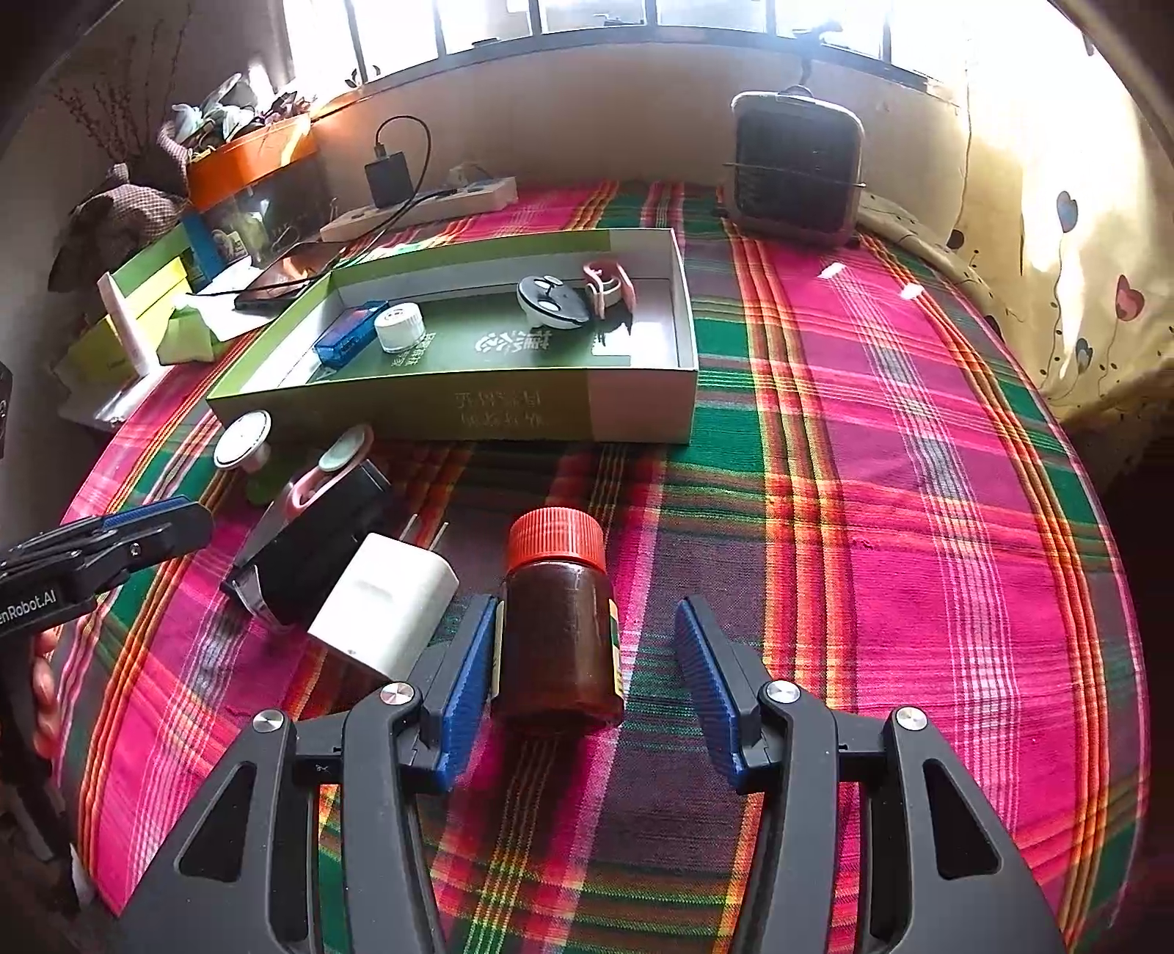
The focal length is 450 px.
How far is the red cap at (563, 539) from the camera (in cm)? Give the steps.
Real size ≈ 2.5 cm
Opposite edges: (509, 539), (603, 540)
Size in pixels = √((603 − 509)² + (540 − 539)²) = 94 px
Depth = focal length × real size / size in pixels = 450 × 2.5 / 94 = 12.0 cm
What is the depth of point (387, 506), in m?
0.141
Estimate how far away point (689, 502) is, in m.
0.153
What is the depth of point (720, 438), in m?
0.171
